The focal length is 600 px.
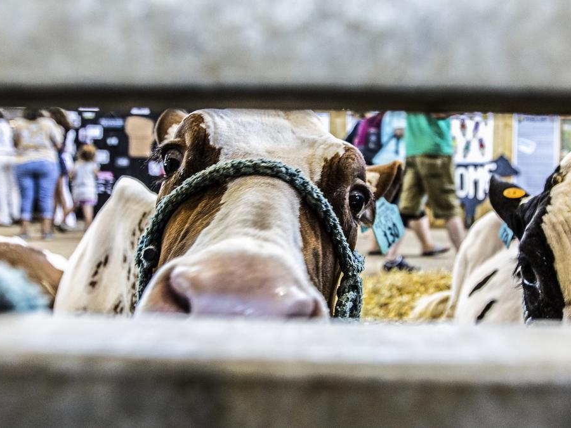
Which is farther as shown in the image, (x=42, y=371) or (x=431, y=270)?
(x=431, y=270)

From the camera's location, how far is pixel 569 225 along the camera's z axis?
237 centimetres

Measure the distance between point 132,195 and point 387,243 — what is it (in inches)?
52.8

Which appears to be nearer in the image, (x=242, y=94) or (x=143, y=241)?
(x=242, y=94)

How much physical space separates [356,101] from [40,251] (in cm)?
381

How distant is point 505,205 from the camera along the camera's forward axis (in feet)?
9.90

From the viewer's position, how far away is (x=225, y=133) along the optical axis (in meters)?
2.00

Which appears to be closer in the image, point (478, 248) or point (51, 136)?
point (478, 248)

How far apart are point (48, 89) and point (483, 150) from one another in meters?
11.2

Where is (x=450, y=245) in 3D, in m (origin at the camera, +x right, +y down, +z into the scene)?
(2.44, 0.47, 9.04)

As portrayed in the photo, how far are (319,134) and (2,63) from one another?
68.3 inches

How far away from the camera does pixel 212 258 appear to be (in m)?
1.22

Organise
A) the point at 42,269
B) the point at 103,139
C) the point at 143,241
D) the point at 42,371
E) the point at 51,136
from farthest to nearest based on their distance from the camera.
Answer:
the point at 103,139
the point at 51,136
the point at 42,269
the point at 143,241
the point at 42,371

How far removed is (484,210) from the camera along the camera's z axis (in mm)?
10678

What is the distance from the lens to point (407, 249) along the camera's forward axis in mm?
9239

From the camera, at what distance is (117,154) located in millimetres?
9878

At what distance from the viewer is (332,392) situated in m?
0.45

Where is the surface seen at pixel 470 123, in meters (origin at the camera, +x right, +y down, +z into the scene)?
(3.32, -1.63, 10.99)

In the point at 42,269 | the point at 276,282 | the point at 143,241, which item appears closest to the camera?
the point at 276,282

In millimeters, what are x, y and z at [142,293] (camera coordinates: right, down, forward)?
(-430, 238, 1778)

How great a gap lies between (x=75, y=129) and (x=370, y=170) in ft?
26.7

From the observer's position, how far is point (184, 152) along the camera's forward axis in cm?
209

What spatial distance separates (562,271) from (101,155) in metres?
8.90
